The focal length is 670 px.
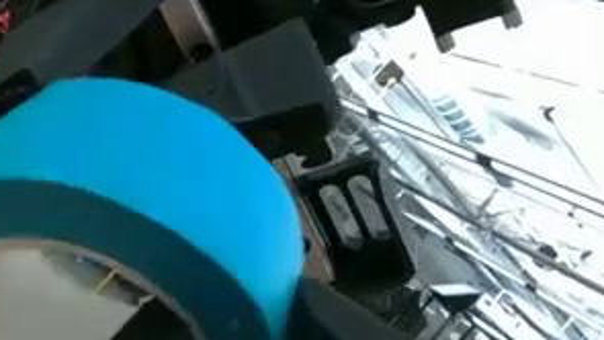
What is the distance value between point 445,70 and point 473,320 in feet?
6.66

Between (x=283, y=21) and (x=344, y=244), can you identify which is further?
(x=344, y=244)

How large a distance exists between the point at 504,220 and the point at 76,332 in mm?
5404

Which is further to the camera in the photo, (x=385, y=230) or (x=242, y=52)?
(x=385, y=230)

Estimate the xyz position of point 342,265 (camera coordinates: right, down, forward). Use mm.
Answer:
(11, 28, 199)

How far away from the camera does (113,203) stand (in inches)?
3.14

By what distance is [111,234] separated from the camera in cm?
8.2

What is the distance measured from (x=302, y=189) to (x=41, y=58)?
0.10m

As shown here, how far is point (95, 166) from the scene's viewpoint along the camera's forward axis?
8.3cm

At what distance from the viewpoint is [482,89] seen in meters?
5.29

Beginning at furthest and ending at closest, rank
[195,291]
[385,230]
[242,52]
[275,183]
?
[385,230] > [242,52] > [275,183] > [195,291]

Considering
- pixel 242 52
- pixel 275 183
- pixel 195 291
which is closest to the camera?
pixel 195 291

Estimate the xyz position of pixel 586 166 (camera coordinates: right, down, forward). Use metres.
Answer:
(1.870, -0.014, 4.863)

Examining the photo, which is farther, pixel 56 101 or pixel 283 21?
pixel 283 21

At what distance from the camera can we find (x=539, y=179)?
16.468 feet

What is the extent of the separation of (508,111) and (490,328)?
1743 millimetres

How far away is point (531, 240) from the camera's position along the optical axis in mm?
5165

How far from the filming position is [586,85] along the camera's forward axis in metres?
4.66

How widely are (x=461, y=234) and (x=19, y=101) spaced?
5.54 m

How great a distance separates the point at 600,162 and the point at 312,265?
194.10 inches

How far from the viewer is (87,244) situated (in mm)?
83

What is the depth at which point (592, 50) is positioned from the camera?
4.53 m

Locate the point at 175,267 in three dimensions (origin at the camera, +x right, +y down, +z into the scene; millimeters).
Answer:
(-16, 13, 83)
